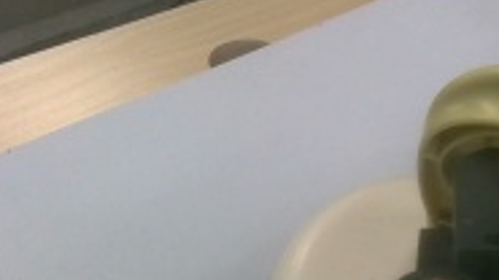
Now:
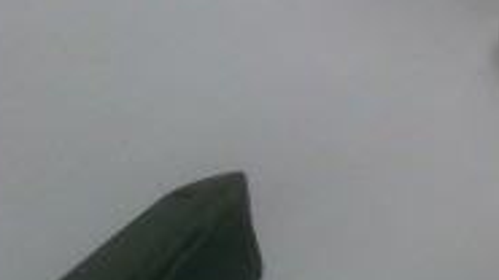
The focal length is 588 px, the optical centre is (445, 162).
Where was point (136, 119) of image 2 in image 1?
out of view
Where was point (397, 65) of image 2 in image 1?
out of view
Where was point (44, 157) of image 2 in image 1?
out of view
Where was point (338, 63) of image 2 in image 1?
out of view
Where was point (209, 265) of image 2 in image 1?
on the gripper
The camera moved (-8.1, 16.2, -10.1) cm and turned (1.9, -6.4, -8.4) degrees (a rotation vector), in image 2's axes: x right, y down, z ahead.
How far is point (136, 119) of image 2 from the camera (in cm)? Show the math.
In image 1: out of view, so can't triangulate
Depth ≈ 21.3 cm
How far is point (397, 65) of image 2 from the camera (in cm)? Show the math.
In image 1: out of view, so can't triangulate
Depth ≈ 27.0 cm
